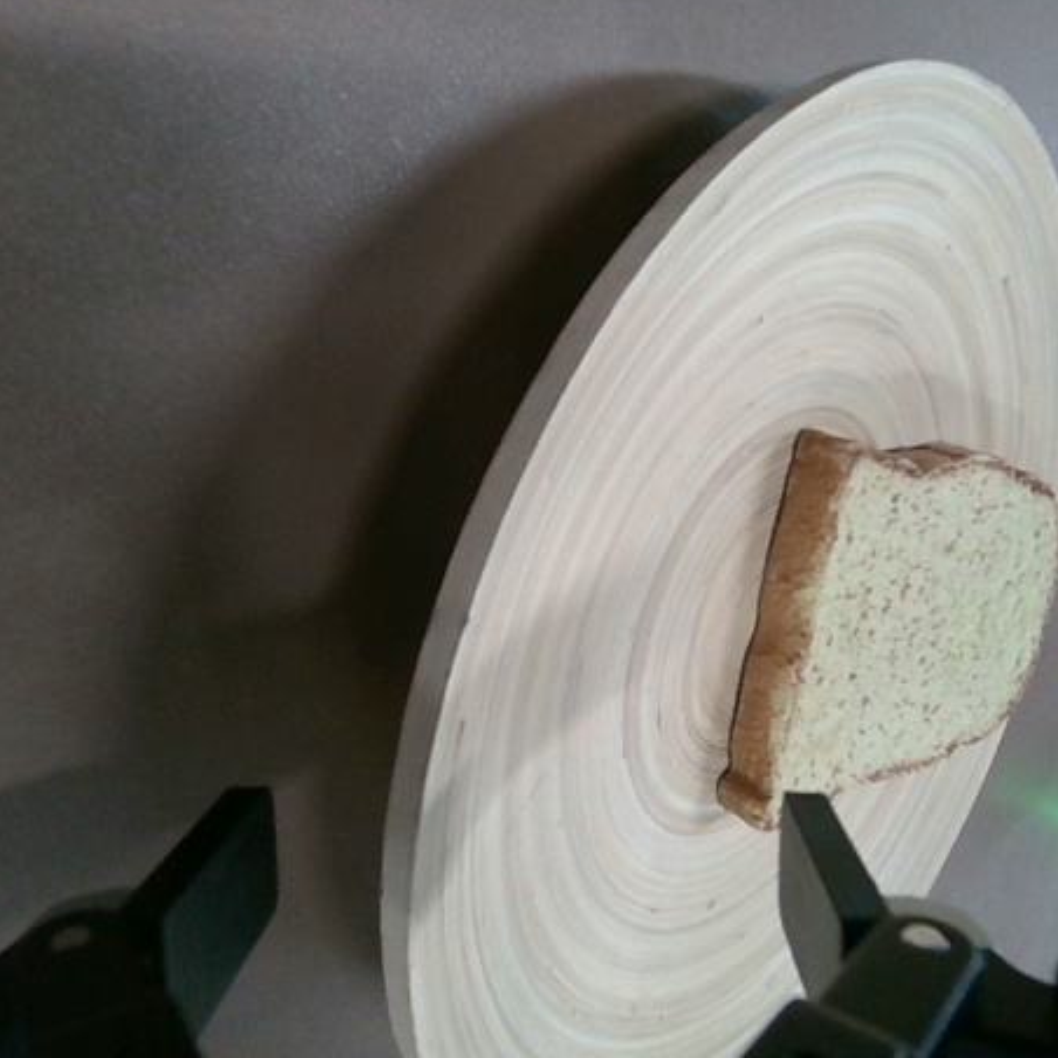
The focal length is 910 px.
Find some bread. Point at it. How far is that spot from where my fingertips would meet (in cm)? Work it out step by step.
Where the fingertips would meet: pixel (526, 849), depth ≈ 16.4 cm
Bread: pixel (911, 567), depth ≈ 28.0 cm
Ahead = object depth − fingertip depth = 28.0 − 16.4 = 11.6 cm
Right of the fingertips ≈ 11.2 cm
Down from the fingertips ≈ -4.3 cm
Total distance = √(ahead² + right² + down²) = √(11.6² + 11.2² + (-4.3)²) = 16.7 cm
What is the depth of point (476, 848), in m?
0.176
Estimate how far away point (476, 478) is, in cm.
19.6
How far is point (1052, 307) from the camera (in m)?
0.303
